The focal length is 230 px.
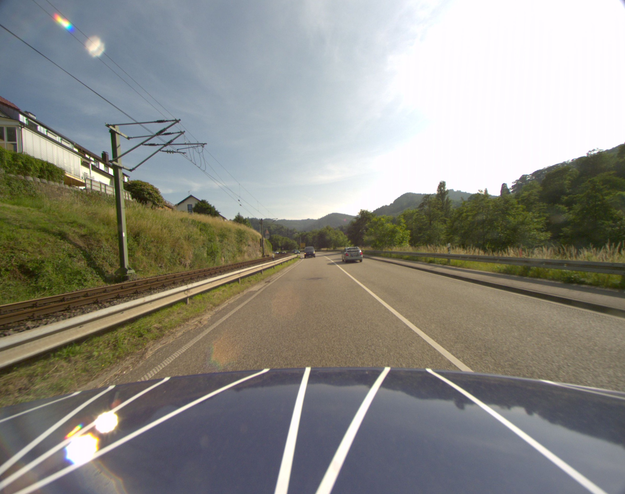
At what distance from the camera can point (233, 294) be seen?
26.4ft

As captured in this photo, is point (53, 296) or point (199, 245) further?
point (199, 245)

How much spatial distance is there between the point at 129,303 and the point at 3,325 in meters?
2.22

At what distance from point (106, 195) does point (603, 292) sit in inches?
1253

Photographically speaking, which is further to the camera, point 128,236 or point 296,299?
point 128,236

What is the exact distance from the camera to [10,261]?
26.5ft

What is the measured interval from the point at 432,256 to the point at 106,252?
18.9m

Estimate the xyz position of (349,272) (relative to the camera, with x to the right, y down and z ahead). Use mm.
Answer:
(2390, 1642, 15254)

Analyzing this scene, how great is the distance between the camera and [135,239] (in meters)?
13.9

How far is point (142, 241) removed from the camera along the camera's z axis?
45.4 ft

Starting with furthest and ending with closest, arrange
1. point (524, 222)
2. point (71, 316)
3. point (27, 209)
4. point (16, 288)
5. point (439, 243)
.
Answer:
point (439, 243), point (524, 222), point (27, 209), point (16, 288), point (71, 316)

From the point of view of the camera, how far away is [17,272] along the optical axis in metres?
8.01

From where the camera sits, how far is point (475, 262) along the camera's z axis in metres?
11.5

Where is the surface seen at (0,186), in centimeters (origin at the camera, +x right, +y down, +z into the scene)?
(-1611, -313, 1186)

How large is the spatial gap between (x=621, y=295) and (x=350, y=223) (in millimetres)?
47266

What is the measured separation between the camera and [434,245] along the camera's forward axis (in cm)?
4701

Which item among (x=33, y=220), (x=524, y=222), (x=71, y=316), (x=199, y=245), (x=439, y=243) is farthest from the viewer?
(x=439, y=243)

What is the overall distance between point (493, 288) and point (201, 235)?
70.6 ft

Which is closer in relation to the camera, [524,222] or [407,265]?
[407,265]

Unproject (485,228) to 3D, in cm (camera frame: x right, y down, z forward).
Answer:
(2404, -255, 3310)

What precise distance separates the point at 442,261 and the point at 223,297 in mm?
13452

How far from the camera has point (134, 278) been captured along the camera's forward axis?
1141 cm

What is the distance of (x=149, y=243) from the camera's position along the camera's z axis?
1441cm
